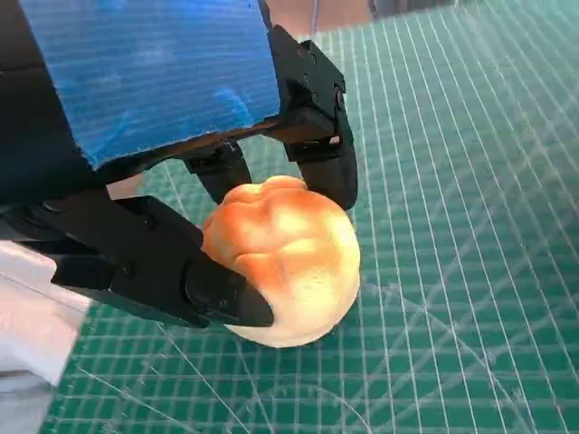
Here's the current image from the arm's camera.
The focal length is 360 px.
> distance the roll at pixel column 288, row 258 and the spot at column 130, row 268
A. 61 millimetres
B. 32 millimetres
A
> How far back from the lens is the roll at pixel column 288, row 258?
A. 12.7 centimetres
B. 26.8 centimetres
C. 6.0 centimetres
A
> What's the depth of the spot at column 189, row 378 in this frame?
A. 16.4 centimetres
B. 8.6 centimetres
A
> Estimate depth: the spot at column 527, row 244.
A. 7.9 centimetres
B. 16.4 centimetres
B
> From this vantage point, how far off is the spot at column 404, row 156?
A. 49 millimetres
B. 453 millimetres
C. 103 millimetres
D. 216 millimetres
D
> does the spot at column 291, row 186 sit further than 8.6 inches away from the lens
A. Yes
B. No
B
